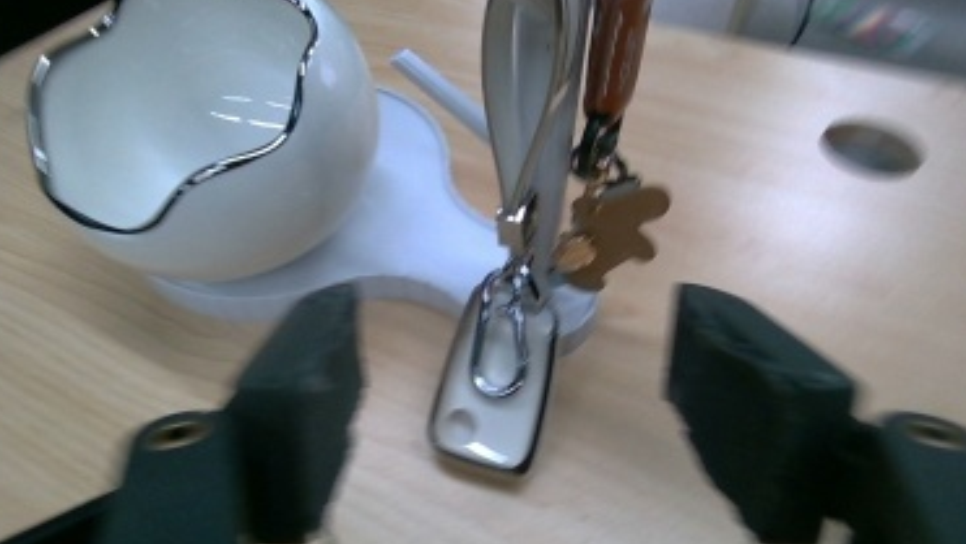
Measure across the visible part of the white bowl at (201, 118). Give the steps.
Real size: about 13.5 cm
Edges: (29, 131), (376, 131)
Size in pixels = 376 - 29 = 347 px
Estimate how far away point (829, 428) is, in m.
0.067
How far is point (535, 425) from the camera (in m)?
0.200
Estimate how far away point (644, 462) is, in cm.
20.7
